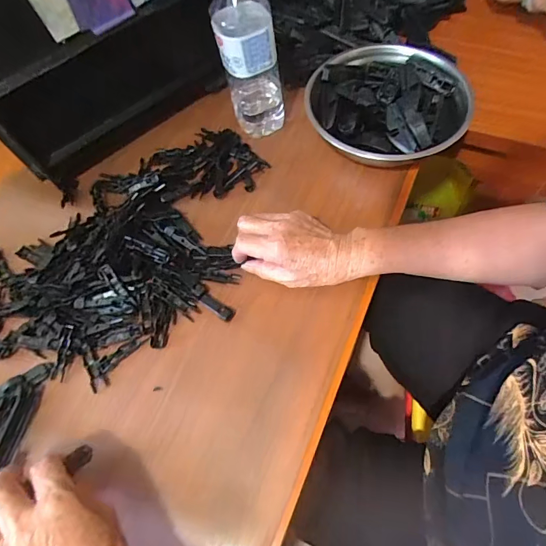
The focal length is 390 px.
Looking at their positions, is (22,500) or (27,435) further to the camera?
(27,435)

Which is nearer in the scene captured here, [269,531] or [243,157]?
[269,531]

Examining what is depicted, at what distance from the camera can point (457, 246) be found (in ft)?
1.209

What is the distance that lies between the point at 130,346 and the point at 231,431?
140 mm

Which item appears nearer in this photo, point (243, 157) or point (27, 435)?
point (27, 435)

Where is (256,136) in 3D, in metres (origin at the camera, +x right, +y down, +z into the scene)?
(-0.023, -0.195, 0.553)

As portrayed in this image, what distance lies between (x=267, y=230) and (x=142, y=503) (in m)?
0.275

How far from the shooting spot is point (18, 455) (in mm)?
402

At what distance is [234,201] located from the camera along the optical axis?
1.666 ft

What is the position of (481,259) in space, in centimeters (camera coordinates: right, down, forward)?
(20.1, -1.3, 36.9)

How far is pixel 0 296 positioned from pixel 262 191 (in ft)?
1.081

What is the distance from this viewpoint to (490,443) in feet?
1.095

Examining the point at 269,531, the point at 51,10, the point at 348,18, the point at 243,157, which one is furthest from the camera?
the point at 348,18

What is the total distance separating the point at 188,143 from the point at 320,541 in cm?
51.3

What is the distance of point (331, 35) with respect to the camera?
1.886ft

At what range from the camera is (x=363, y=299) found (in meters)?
0.410

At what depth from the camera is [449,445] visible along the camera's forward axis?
15.71 inches

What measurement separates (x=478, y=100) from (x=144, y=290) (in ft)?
1.736

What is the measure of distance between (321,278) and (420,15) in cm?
50.5

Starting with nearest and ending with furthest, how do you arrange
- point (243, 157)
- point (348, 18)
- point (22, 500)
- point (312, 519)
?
point (22, 500) < point (312, 519) < point (243, 157) < point (348, 18)

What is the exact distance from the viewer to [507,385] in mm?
354

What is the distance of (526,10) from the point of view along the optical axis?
1.851 feet

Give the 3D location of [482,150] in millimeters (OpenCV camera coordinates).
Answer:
(309, -180, 553)
